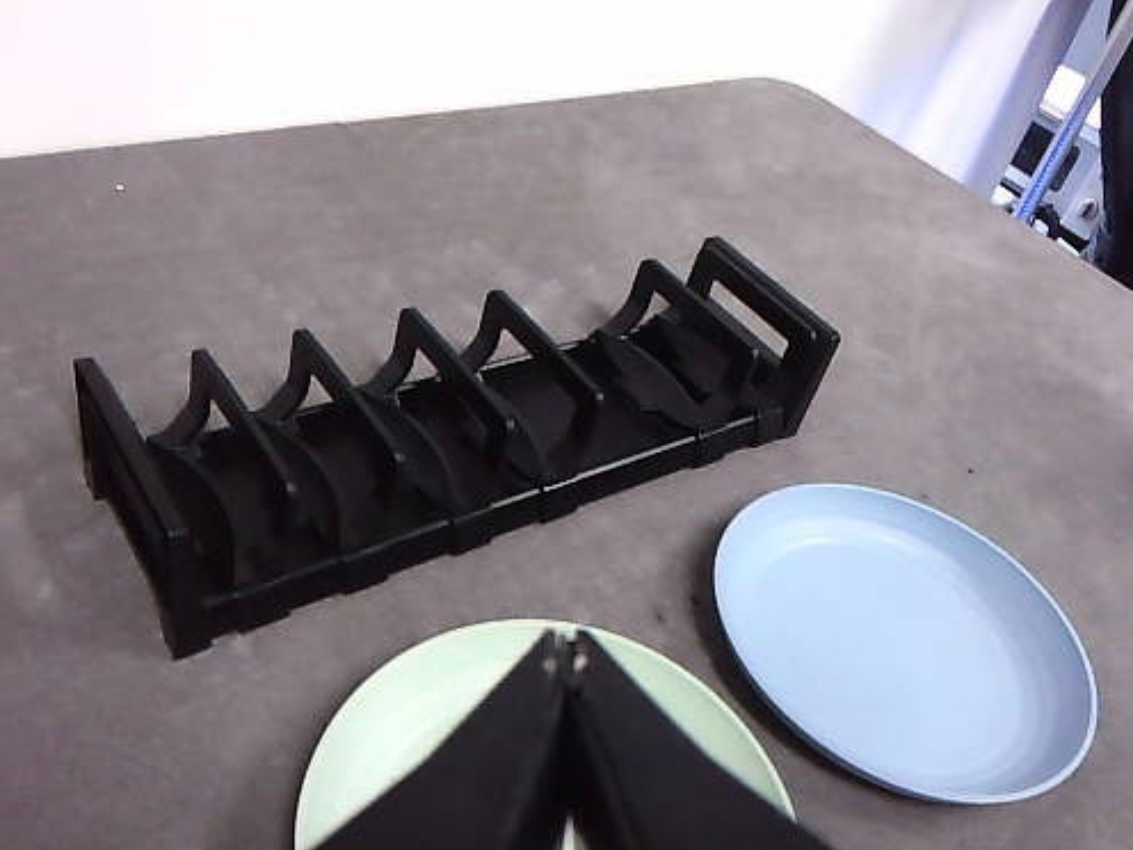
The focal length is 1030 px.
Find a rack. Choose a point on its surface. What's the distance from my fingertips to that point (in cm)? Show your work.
Where the fingertips would meet: pixel (565, 666), depth: about 13.3 cm
Rack: pixel (256, 517), depth: about 48.8 cm
Ahead = object depth - fingertip depth = 48.8 - 13.3 = 35.5 cm
Right of the fingertips: about -14.5 cm
Down from the fingertips: about 0.2 cm
Straight-line distance = sqrt(ahead^2 + right^2 + down^2) = sqrt(35.5^2 + (-14.5)^2 + 0.2^2) = 38.3 cm
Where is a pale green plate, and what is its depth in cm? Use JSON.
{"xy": [419, 695], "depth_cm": 44.6}
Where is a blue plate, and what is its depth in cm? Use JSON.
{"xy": [892, 631], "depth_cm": 55.6}
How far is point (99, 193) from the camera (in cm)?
69.4
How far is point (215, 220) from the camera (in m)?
0.699
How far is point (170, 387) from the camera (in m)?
0.572
